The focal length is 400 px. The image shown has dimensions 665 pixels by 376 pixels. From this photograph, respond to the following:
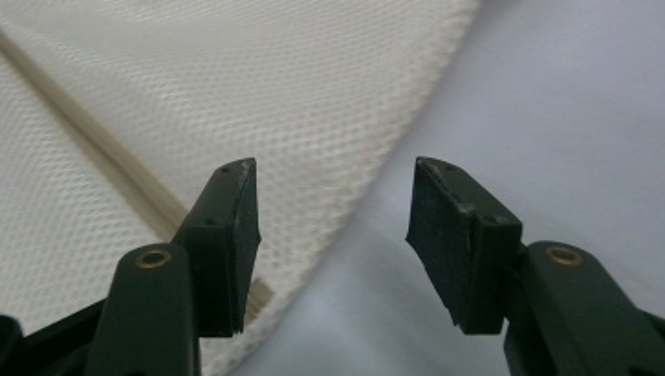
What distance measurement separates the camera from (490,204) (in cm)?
7.9

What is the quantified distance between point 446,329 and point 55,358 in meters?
0.099

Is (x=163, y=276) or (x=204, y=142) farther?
(x=204, y=142)

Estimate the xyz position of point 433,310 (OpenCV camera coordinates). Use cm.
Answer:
(3.1, 3.7, 12.4)

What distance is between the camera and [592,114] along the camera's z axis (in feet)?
0.485

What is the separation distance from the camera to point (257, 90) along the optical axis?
0.555ft

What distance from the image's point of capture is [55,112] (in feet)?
0.586

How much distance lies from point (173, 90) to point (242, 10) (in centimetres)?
6.2

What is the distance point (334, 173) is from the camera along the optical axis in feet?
0.467

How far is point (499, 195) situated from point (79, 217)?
155 millimetres

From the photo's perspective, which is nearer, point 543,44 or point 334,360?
point 334,360

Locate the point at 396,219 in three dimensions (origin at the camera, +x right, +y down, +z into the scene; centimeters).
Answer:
(2.2, 1.1, 14.0)

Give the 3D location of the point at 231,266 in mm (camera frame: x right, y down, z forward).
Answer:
(-18, 14, 72)

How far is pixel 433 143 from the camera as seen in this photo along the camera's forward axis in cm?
15.3

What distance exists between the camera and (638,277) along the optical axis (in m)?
0.119

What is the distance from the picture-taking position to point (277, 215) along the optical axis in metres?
0.137

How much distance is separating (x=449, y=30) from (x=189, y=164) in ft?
0.396

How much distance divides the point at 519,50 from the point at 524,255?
12.6 centimetres

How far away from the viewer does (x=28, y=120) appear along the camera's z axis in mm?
178

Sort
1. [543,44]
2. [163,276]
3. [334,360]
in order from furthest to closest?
[543,44]
[334,360]
[163,276]

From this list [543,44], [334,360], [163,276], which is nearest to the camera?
[163,276]

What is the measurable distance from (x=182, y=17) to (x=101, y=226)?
121 millimetres

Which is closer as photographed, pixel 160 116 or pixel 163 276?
pixel 163 276
